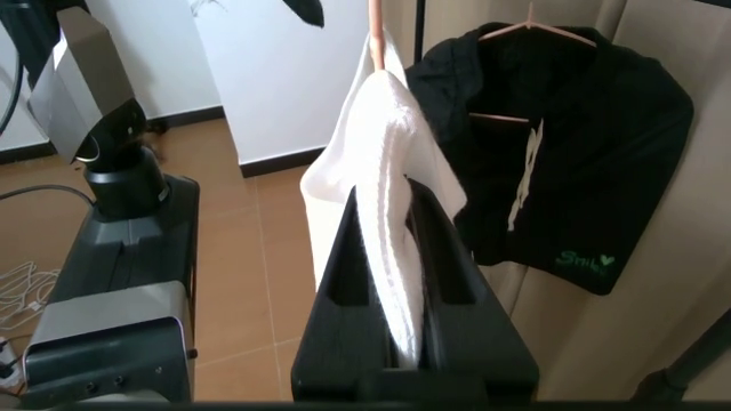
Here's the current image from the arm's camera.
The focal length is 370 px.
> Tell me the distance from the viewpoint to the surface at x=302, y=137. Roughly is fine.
206 centimeters from the camera.
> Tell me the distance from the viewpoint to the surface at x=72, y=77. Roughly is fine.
33 centimeters from the camera.
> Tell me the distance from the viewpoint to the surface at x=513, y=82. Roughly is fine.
52 centimeters from the camera.
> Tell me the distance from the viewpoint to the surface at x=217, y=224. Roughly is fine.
175 centimeters from the camera.
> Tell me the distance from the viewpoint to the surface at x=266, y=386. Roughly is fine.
117 centimeters from the camera.
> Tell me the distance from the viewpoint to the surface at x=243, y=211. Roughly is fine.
182 centimeters from the camera.
